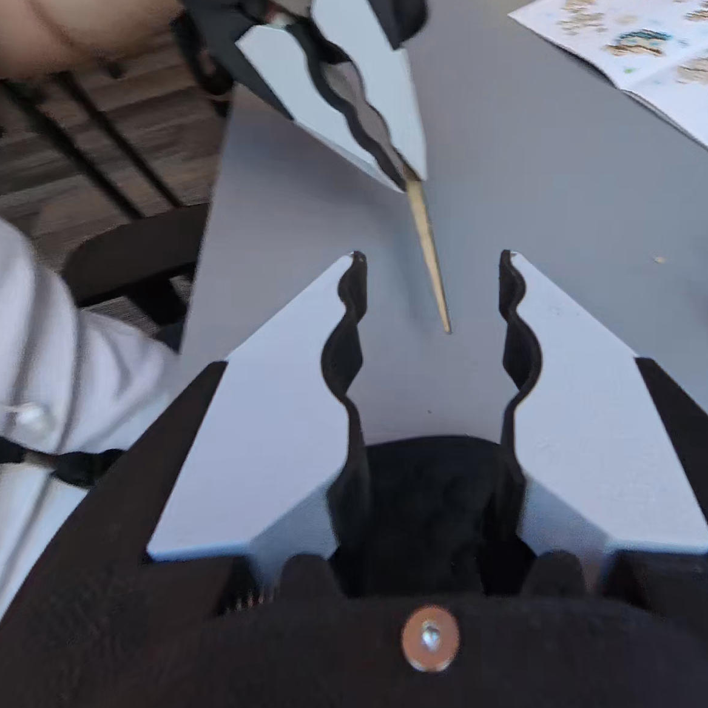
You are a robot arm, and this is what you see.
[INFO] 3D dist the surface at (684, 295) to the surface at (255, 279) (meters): 0.248
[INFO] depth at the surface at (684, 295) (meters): 0.212
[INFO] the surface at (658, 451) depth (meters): 0.070
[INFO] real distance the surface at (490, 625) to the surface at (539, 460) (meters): 0.026
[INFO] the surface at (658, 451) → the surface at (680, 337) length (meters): 0.172
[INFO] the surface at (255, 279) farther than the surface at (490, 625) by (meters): 0.270
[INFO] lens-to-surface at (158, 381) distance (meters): 0.366
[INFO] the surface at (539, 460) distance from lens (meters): 0.072
